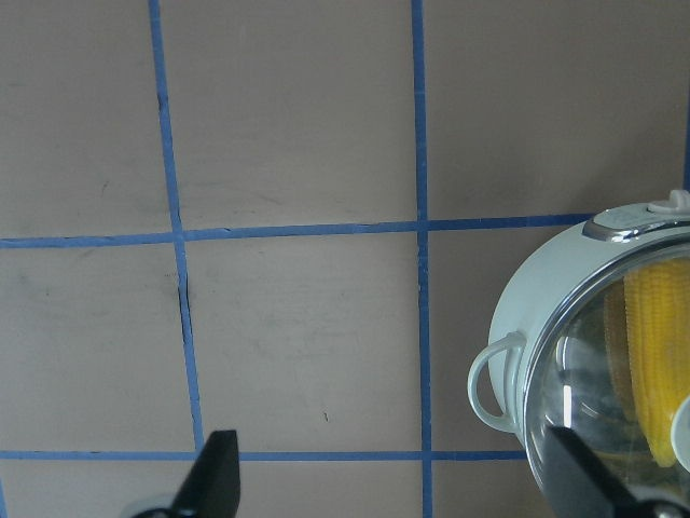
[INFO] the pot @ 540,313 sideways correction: right by 5.1 in
